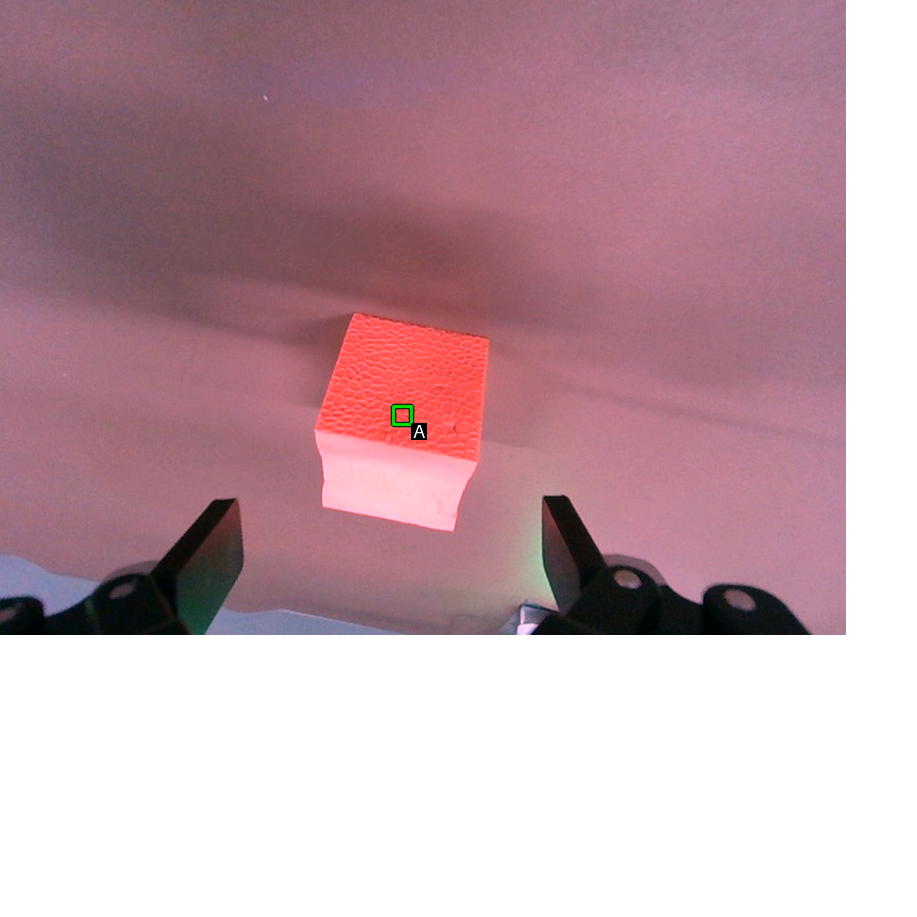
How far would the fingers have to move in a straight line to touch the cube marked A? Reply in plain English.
Measured from the fingertips, the cube marked A is 3.8 cm away.
